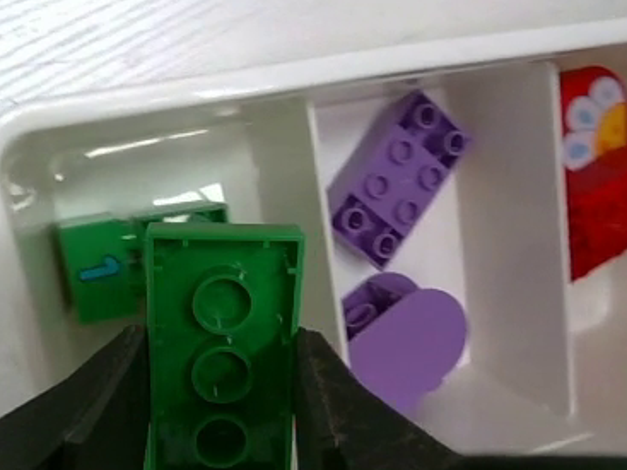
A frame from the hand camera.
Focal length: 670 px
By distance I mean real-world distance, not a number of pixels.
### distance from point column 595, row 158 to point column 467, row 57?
4.8 inches

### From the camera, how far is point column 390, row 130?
10.1 inches

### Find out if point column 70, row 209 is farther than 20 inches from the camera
no

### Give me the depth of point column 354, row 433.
3.5 inches

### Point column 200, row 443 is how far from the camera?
5.7 inches

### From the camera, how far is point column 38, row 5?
8.9 inches

